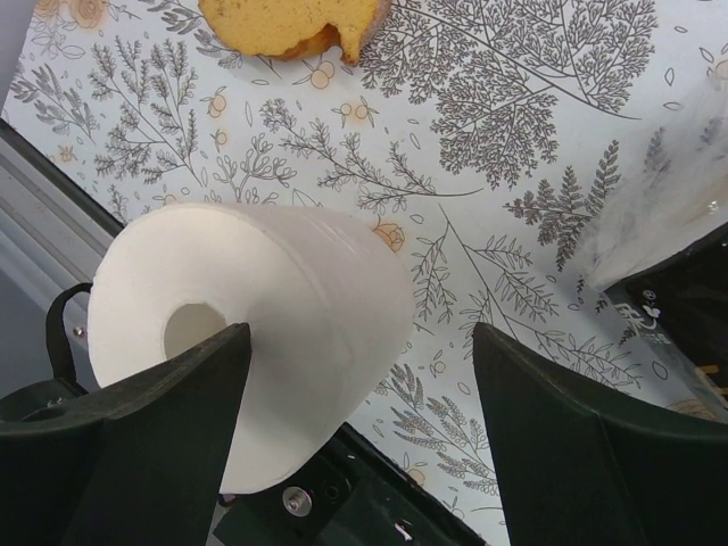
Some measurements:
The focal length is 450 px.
Operator: If the gripper traveled in a straight line from the camera to each object, which trip would be longer, the plain white paper towel roll at x=322, y=292 or the bread slice at x=279, y=29?
Robot: the bread slice
Operator: Suppose both were swapped for identical balls at the same spots. Which ball would appear tinier, the bread slice at x=279, y=29 or the plain white paper towel roll at x=322, y=292?
Robot: the bread slice
